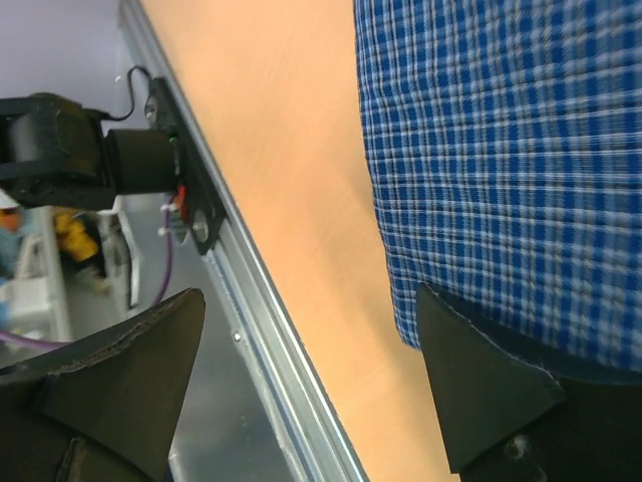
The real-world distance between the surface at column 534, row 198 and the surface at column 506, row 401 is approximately fifty-two millimetres.
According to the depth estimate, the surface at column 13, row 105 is two hundred ninety millimetres from the camera.
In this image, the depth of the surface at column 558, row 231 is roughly ninety-seven millimetres.
